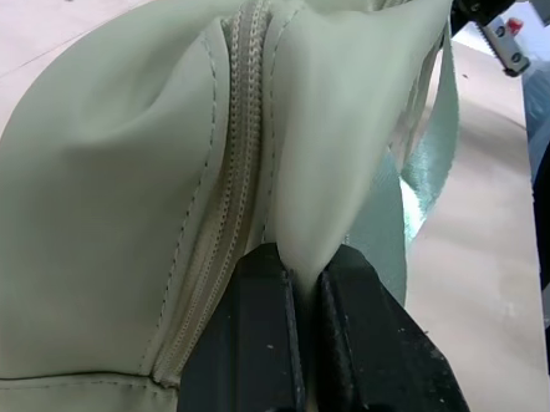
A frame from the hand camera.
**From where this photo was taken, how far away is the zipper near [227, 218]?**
9.9 centimetres

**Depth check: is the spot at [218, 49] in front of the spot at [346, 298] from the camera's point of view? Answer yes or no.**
no

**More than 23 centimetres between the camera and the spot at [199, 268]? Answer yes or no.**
no

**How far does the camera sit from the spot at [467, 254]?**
31.8 centimetres

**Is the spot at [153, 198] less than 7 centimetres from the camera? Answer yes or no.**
no

